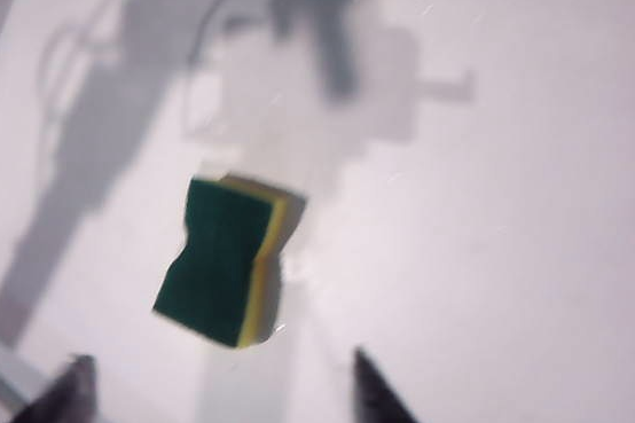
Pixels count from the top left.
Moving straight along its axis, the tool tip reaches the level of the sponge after 196 millimeters.
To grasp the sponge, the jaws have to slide left.
